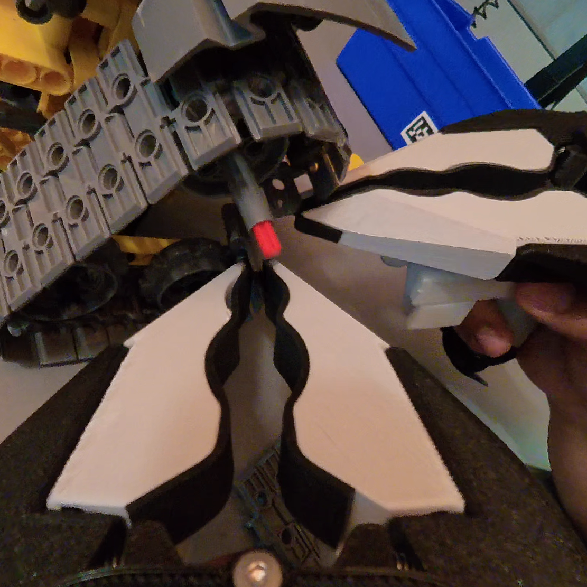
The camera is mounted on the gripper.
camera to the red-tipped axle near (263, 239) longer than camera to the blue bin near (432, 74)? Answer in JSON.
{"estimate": false}

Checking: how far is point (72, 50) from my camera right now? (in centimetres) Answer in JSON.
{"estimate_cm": 10.4}

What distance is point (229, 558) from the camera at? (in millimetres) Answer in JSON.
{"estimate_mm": 143}

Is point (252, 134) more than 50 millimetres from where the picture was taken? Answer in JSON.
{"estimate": true}

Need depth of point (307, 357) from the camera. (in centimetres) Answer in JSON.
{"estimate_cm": 9.3}

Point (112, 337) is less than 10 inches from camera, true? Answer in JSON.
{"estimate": true}

